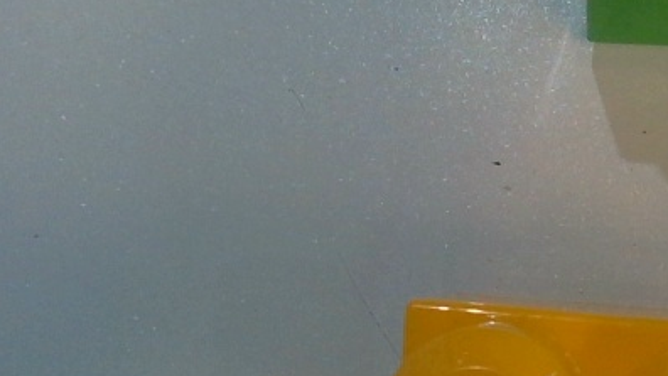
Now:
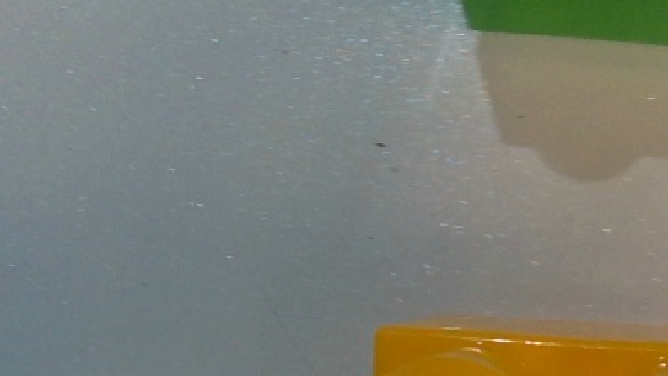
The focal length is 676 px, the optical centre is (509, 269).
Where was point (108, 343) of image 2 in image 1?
[215, 364]
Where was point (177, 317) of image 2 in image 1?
[284, 339]
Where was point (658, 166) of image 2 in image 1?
out of view
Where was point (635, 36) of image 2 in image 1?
out of view
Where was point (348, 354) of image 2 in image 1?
hidden
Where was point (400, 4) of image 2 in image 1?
[511, 13]
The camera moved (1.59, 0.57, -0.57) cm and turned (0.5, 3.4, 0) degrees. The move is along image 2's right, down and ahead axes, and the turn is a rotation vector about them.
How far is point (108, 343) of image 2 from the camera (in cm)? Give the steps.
Same point in image 1: (215, 364)
Lens distortion: small
Corrected for the turn = (215, 364) rotated by (-0.5, -3.4, 0) degrees = (166, 373)
Shift in x = 166 - 108 = 58 px
Pixels from centre = 166 - 509 = -343 px
Depth = (focal length * move right - pixels from centre * move ahead) / shift = (676 * 1.59 - (-343) * (-0.57)) / 58 = (1074.84 - 195.51) / 58 = 879.33 / 58 = 15.2 cm
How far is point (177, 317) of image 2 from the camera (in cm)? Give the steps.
Same point in image 1: (284, 339)
Lens distortion: small
Corrected for the turn = (284, 339) rotated by (-0.5, -3.4, 0) degrees = (238, 347)
Shift in x = 238 - 177 = 61 px
Pixels from centre = 238 - 509 = -271 px
Depth = (focal length * move right - pixels from centre * move ahead) / shift = (676 * 1.59 - (-271) * (-0.57)) / 61 = (1074.84 - 154.47) / 61 = 920.37 / 61 = 15.1 cm
